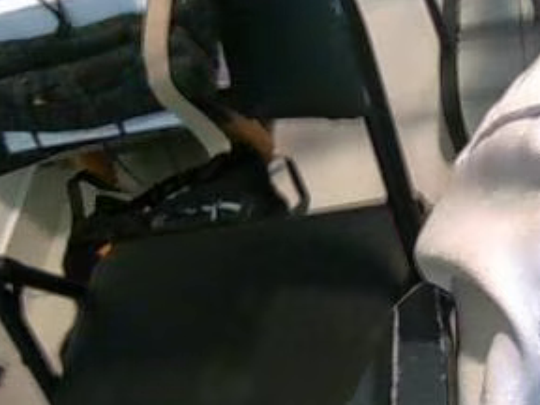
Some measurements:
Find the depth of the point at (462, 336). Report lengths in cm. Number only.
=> 7.8
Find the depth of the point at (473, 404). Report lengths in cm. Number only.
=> 7.1
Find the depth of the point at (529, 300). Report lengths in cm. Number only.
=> 7.2
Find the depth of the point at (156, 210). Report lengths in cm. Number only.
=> 118.0
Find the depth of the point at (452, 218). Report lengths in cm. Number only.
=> 8.5
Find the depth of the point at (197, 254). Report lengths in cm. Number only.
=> 78.7
